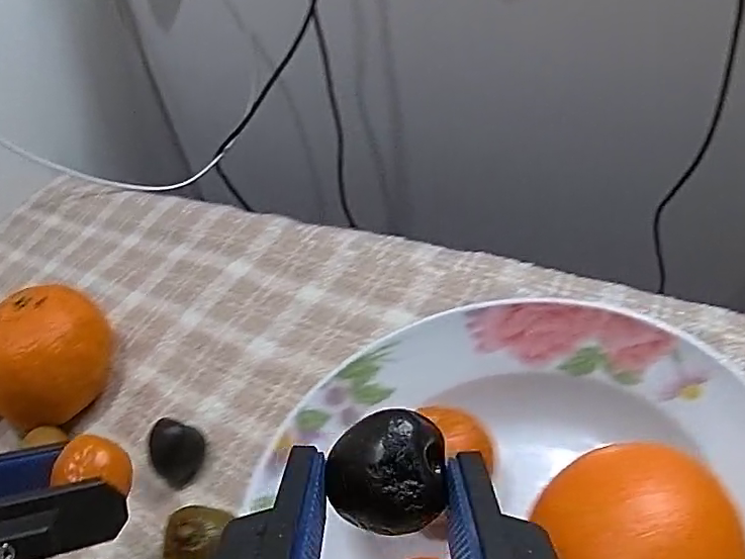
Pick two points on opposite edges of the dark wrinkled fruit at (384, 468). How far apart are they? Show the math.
True size ≈ 2.5 cm
Edge pixels: (381, 410), (389, 535)
Size in pixels = √((389 - 381)² + (535 - 410)²) = 125 px
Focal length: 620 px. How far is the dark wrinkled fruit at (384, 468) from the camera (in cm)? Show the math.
Depth = focal length · true size / size in pixels = 620 · 2.5 / 125 = 12.4 cm
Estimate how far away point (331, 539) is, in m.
0.19
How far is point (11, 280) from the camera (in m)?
0.38
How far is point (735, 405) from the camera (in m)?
0.18
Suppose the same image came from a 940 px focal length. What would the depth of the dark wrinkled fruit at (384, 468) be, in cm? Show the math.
Depth = focal length · true size / size in pixels = 940 · 2.5 / 125 = 18.8 cm
